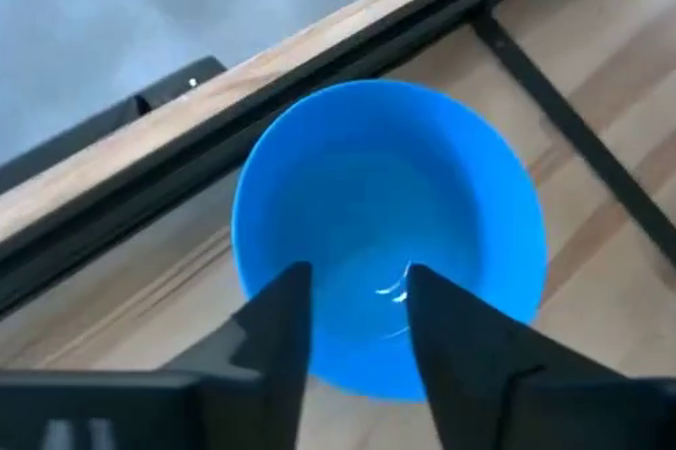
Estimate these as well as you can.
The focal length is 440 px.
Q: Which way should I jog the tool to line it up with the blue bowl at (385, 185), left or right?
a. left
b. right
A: b
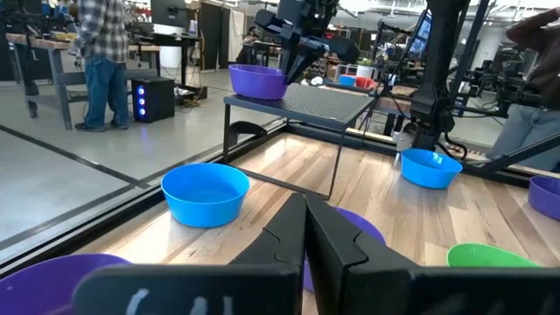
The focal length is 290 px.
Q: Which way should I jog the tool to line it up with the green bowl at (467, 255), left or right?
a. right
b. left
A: a
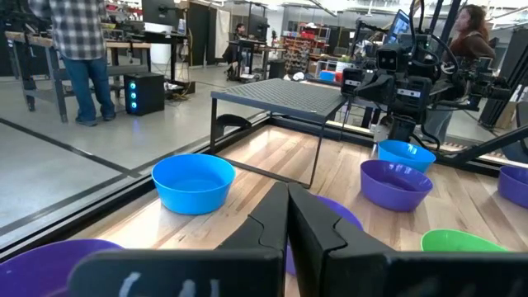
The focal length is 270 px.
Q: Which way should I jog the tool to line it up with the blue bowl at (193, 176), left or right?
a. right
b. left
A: b
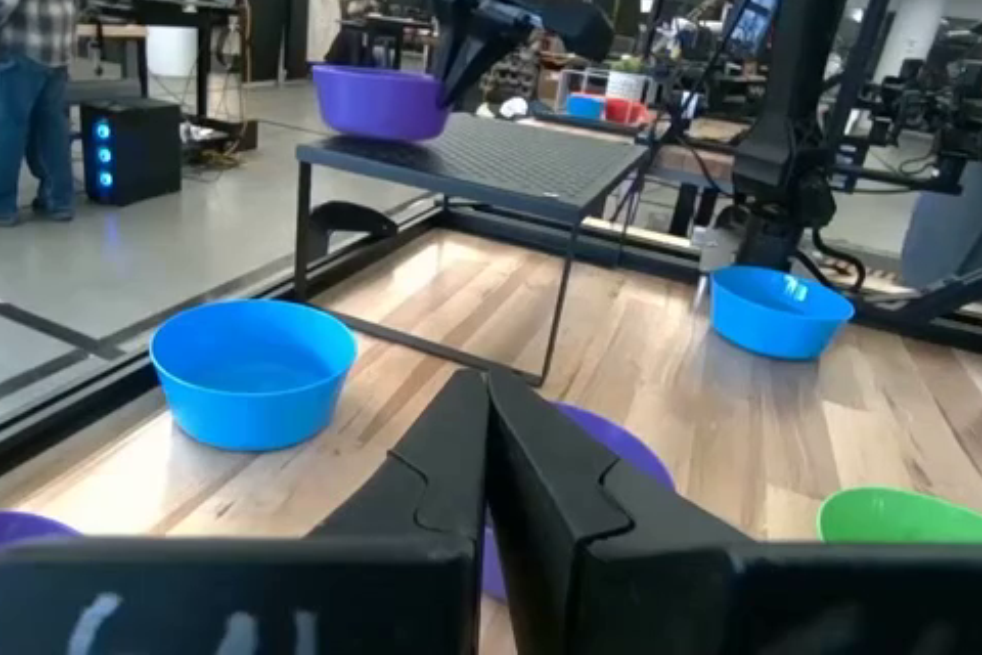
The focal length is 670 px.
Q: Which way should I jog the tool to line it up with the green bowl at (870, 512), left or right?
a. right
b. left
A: a
